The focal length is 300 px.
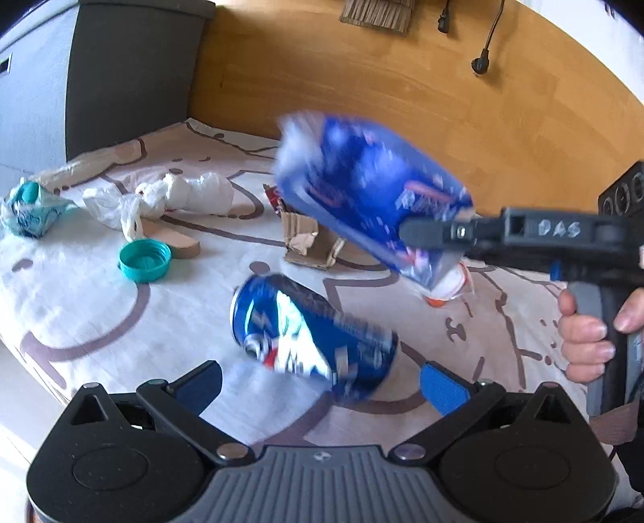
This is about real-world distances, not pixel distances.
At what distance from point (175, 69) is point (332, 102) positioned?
0.347 m

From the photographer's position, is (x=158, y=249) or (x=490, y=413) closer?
(x=490, y=413)

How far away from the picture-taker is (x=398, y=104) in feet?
1.633

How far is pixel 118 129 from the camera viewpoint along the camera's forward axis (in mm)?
393

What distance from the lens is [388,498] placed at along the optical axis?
46 mm

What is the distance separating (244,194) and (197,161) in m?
0.151

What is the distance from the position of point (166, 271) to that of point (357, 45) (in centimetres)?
54.8

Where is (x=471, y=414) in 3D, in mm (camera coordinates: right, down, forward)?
(43, 34, 73)

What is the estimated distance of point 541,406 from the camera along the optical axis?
0.232 feet

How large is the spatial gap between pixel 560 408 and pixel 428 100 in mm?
600

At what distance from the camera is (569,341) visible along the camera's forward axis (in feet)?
0.452

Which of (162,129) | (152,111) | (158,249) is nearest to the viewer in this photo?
(158,249)

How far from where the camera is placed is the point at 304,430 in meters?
0.173

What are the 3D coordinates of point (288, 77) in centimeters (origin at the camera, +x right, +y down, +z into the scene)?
(-6.7, -45.0, 50.5)

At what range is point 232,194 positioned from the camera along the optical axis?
337mm

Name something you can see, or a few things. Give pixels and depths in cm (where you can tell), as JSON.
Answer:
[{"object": "bear-print cloth", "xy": [81, 306], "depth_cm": 18.5}, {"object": "teal wrapper", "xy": [28, 209]}, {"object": "teal cap", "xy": [145, 260], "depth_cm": 24.2}, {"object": "crushed blue soda can", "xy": [310, 330]}, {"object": "white plastic bag", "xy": [181, 197], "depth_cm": 28.7}]

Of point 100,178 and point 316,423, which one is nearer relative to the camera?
point 316,423

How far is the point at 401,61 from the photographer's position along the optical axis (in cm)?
43.9
